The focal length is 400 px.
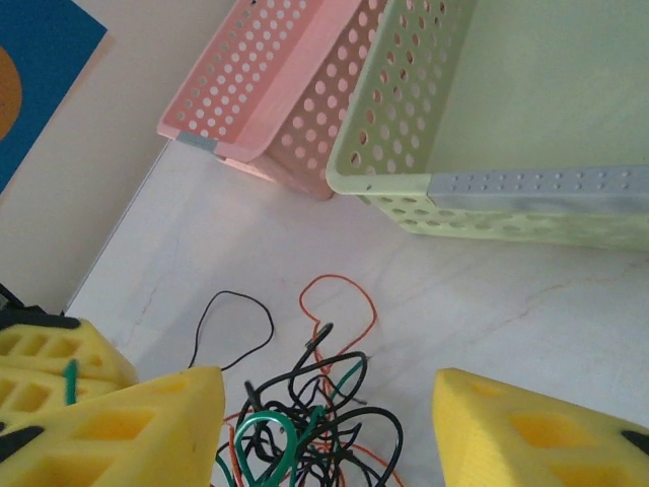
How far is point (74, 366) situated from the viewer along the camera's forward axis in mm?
146

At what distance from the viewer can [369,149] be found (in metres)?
0.234

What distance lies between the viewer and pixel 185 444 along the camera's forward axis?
7.1 centimetres

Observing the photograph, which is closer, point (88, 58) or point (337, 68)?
point (337, 68)

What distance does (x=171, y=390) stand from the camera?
7.8 centimetres

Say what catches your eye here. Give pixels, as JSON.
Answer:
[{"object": "orange wire", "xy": [340, 294]}]

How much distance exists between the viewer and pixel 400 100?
0.252m

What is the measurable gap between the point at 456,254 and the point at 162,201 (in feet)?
1.357

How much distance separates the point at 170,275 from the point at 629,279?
397mm

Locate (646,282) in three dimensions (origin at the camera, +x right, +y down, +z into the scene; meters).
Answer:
(0.146, 0.018, 0.177)

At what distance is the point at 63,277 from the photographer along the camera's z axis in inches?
25.44

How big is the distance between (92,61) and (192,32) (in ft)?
0.556

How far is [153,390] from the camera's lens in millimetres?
78

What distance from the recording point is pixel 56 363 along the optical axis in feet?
0.490

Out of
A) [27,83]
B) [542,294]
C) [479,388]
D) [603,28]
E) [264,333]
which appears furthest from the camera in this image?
[27,83]

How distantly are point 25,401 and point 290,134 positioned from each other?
0.206 m

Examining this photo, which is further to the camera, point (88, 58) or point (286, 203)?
point (88, 58)

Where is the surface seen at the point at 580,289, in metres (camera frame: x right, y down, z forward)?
(0.125, 0.022, 0.192)
